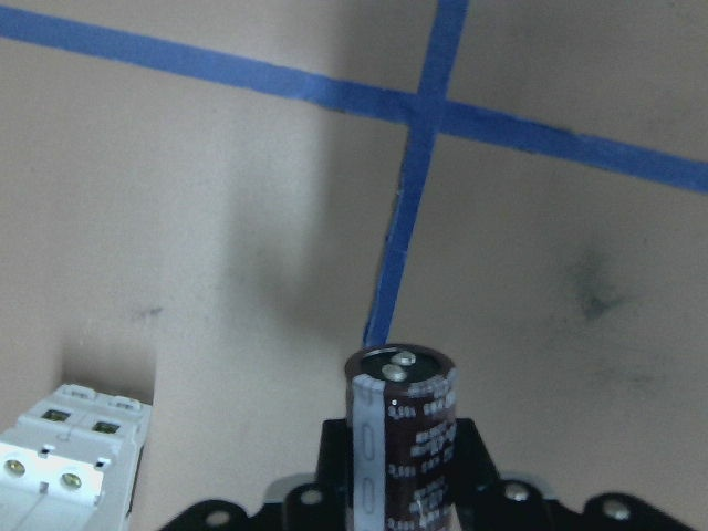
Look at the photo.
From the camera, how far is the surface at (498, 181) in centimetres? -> 18.3
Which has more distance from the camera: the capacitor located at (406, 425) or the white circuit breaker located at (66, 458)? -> white circuit breaker
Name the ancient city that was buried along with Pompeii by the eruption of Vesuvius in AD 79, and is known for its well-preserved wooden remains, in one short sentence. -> The city was Herculaneum.
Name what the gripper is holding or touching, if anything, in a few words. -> A brown cylindrical capacitor
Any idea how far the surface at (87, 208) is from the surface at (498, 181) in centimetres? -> 14.7
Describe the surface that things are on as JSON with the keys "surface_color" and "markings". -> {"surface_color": "greyish beige", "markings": "crossing blue lines"}
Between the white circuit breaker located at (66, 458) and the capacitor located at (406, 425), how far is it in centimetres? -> 11.5
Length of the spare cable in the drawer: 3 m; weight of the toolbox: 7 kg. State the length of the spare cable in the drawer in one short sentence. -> The spare cable in the drawer is 3 m long.
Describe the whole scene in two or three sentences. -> A black gripper at the bottom of the view holds a dark brown cylindrical capacitor with two metal terminals on top. Below it is a plain greyish-beige surface with two blue lines that cross near the top. A white circuit breaker sits at the lower left.
